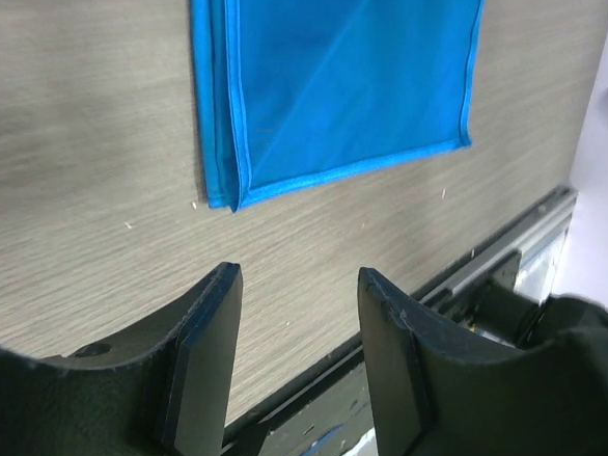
(1) Who's closer to the camera, the spot at column 355, row 375 or the spot at column 116, row 56?
Solution: the spot at column 116, row 56
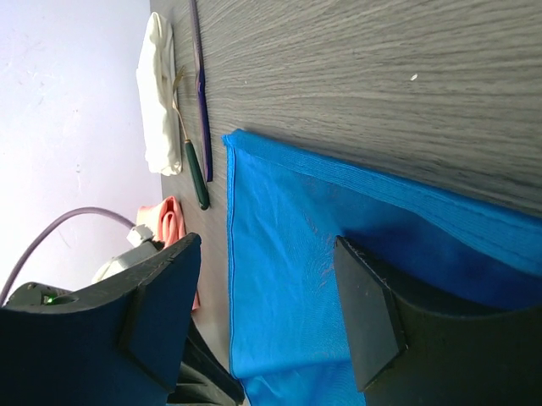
(2) Who's closer to the camera, the spot at column 7, row 268 or the spot at column 415, row 92?
Solution: the spot at column 415, row 92
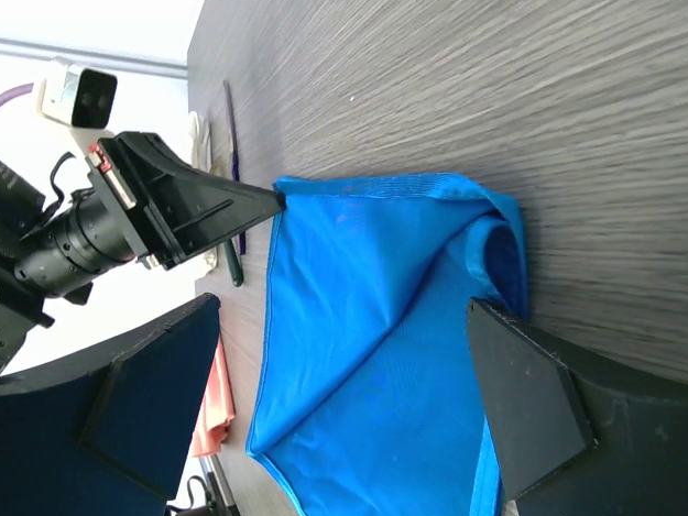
(3) Who's closer to the camera, the spot at column 15, row 121 or the spot at column 99, row 84?
Solution: the spot at column 99, row 84
